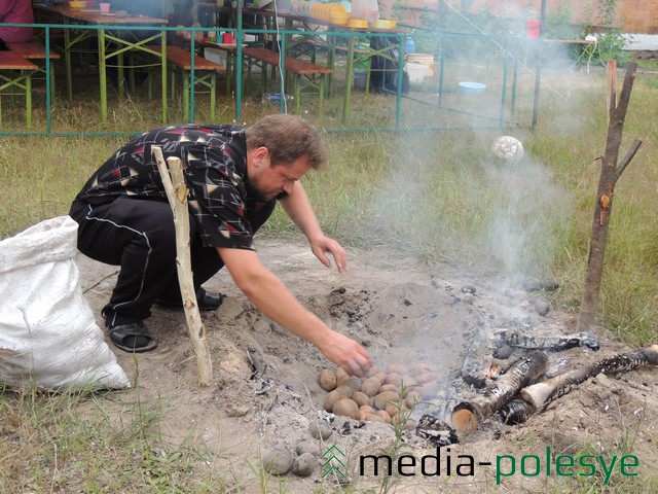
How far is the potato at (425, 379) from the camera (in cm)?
386.3
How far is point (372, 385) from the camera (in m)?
3.803
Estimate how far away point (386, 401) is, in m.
3.689
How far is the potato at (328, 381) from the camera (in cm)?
384.8
